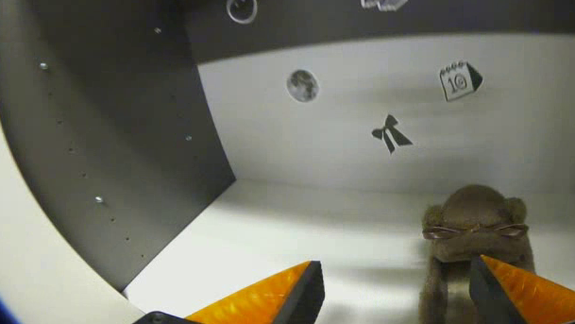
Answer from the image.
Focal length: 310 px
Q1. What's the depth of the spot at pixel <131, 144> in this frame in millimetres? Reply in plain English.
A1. Close to 321 mm.

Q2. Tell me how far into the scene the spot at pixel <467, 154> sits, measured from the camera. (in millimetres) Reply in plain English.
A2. The spot at pixel <467, 154> sits about 279 mm away.

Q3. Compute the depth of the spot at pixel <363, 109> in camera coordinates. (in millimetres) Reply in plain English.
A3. It's about 309 mm away.

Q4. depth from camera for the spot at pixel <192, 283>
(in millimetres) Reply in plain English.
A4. That's 300 mm.

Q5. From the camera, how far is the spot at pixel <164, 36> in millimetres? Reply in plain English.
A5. It's roughly 336 mm from the lens.

